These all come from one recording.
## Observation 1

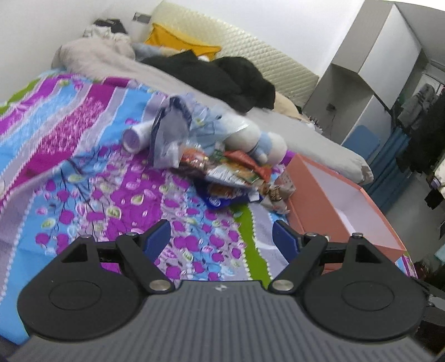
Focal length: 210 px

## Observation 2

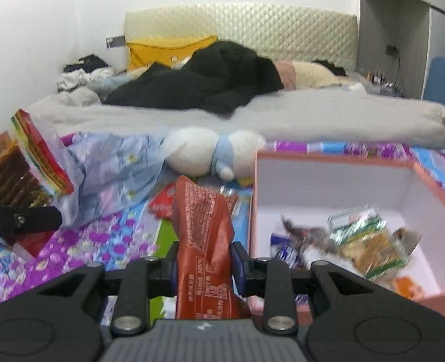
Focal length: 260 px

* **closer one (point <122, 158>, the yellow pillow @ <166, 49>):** point <122, 158>
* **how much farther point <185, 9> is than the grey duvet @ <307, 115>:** 0.86m
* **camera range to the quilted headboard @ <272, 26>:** 1.68m
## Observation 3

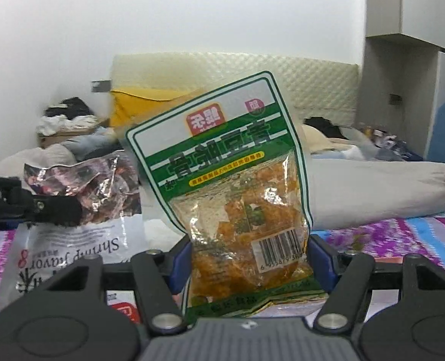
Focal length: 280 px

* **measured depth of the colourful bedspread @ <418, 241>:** 0.63m
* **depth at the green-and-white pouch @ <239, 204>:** 0.14m
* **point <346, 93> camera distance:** 1.89m
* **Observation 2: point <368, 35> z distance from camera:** 1.65m
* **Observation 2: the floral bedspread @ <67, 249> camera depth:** 0.39m
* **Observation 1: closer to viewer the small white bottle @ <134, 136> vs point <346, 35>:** the small white bottle @ <134, 136>
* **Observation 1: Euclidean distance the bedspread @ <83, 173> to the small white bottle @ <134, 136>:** 0.14m
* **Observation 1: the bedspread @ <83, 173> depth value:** 0.29m
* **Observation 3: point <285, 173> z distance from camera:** 0.15m
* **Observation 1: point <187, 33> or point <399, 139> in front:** point <187, 33>
